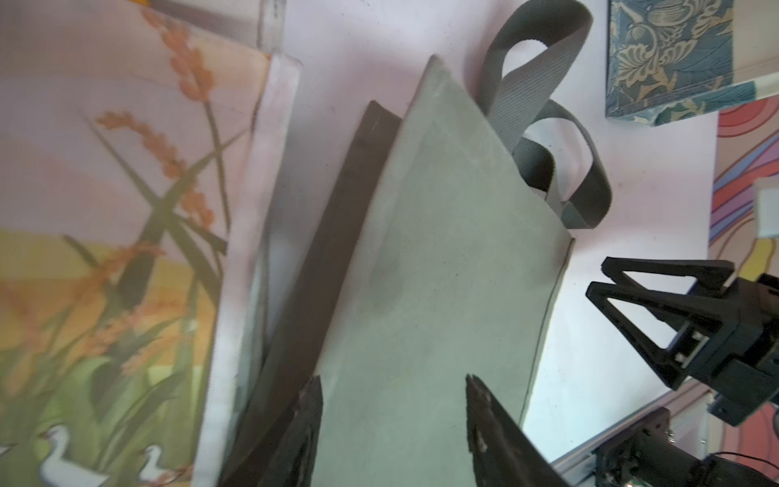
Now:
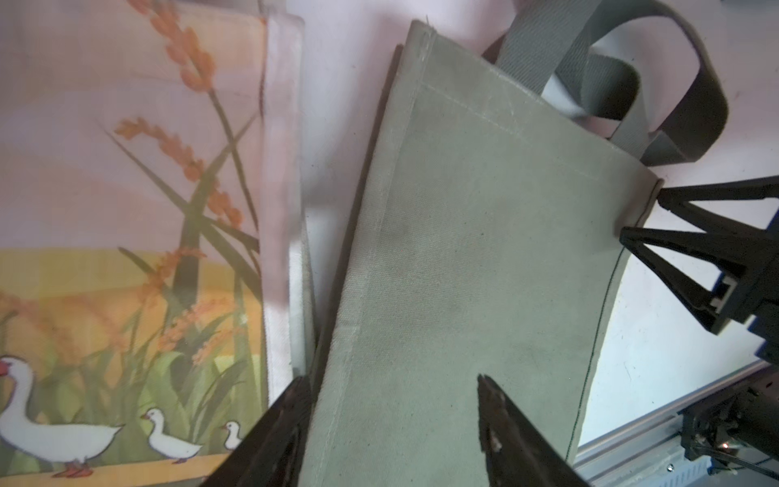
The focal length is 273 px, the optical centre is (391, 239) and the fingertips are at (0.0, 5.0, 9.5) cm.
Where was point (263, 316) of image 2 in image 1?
[215, 323]
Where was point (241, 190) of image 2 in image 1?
[219, 193]
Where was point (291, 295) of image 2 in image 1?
[249, 304]
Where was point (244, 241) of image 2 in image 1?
[211, 242]
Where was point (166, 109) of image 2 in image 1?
[156, 109]
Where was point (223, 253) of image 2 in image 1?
[186, 253]
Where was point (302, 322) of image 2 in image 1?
[252, 337]
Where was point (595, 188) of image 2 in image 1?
[535, 241]
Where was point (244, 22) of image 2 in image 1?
[250, 54]
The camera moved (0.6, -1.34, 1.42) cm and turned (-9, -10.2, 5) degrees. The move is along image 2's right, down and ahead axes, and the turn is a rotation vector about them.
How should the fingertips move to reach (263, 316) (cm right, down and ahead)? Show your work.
In image 1: (215, 323)
Lens distortion: small
With the camera's turn undone = (215, 323) rotated by (9, 10.2, -5) degrees = (287, 284)
Shift in y = 284 - 316 = -32 px
Pixels from centre = 284 - 239 = 45 px
Depth = (focal length × move down - pixels from centre × move ahead) / shift = (273 × (-1.34) - 45 × 1.42) / (-32) = (-365.82 - 63.9) / (-32) = -429.72 / (-32) = 13.4 cm
Right of the camera ≈ -6.3 cm
Down from the camera ≈ 3.6 cm
From the fingertips = (right, down, depth) - fingertips = (-6.3, 3.6, 13.4) - (0.0, 5.0, 9.5) = (-6.3, -1.4, 3.9) cm
Would the fingertips close on that exact spot? no
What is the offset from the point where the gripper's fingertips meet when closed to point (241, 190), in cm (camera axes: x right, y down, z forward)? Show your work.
In image 1: (219, 193)
Lens distortion: small
With the camera's turn undone = (219, 193) rotated by (9, 10.2, -5) degrees = (271, 166)
Shift in x = 271 - 241 = 30 px
Pixels from centre = 271 - 391 = -120 px
Depth = (focal length × move right - pixels from centre × move ahead) / shift = (273 × 0.6 - (-120) × 1.42) / 30 = (163.8 - (-170.4)) / 30 = 334.2 / 30 = 11.1 cm
Right of the camera = (x - centre x) × depth / focal length = (241 - 391) × 11.1 / 273 = -6.1 cm
Down from the camera = (y - centre y) × depth / focal length = (190 - 239) × 11.1 / 273 = -2.0 cm
From the fingertips = (right, down, depth) - fingertips = (-6.1, -2.0, 11.1) - (0.0, 5.0, 9.5) = (-6.1, -7.0, 1.6) cm
Would the fingertips close on that exact spot? no
